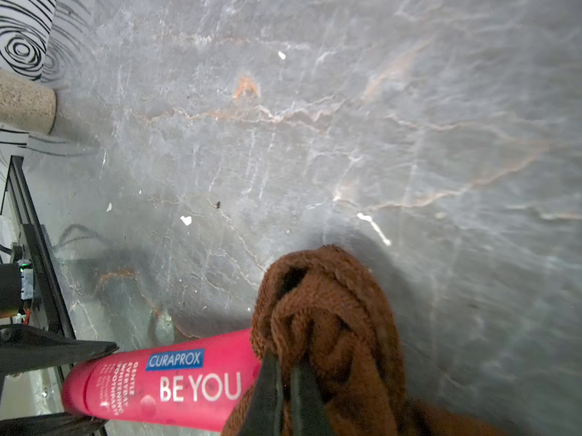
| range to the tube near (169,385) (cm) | 10.8 |
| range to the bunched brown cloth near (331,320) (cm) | 8.0 |
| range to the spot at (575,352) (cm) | 6.5 |
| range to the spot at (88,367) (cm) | 13.2 |
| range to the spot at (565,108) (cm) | 6.8 |
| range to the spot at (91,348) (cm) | 13.5 |
